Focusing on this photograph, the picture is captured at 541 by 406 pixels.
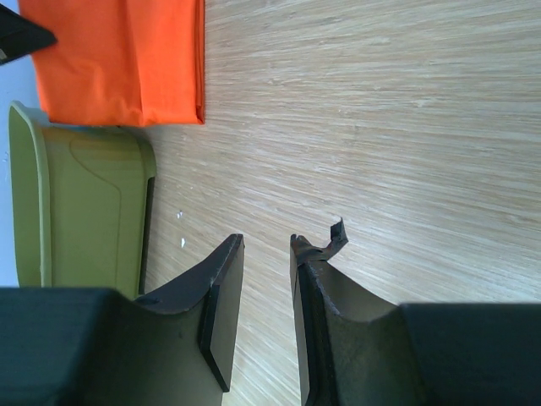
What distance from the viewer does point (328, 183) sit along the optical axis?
11.90 inches

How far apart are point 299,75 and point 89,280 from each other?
1.462ft

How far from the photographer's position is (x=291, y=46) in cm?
32.1

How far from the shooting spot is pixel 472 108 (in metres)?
0.214

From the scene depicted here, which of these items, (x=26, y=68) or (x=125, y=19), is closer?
(x=125, y=19)

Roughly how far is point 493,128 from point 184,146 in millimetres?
381

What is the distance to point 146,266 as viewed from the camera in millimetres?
610

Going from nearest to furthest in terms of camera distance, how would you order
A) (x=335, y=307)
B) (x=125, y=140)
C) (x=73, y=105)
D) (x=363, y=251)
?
(x=335, y=307)
(x=363, y=251)
(x=73, y=105)
(x=125, y=140)

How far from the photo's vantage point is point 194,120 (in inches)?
17.17

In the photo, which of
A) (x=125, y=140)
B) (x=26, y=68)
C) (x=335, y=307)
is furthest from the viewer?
(x=26, y=68)

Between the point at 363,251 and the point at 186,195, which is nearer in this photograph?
the point at 363,251

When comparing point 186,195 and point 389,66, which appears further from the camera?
point 186,195

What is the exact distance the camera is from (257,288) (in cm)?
38.7

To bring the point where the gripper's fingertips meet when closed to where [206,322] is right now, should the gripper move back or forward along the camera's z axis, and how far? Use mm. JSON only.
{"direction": "back", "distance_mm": 79}

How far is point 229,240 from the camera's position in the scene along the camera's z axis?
0.136m

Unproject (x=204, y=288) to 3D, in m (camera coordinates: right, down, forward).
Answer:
(-0.017, 0.022, 0.085)

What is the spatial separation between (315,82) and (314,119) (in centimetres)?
3.4

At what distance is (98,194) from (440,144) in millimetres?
458

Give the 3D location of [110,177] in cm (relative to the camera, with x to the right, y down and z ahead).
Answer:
(-24.4, -3.8, 49.8)

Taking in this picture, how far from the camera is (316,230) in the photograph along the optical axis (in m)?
0.317

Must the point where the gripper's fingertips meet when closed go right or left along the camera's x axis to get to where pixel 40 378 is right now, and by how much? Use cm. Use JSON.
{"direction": "left", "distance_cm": 1.8}

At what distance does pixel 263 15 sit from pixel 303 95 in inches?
4.13

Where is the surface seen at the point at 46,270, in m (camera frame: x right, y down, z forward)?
(-0.314, 0.094, 0.457)

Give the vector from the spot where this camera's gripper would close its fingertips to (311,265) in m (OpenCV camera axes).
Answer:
(0.016, 0.002, -0.043)

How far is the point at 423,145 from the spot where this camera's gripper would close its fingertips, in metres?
0.155

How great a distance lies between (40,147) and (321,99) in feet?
1.187

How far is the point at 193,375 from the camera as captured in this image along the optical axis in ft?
0.215
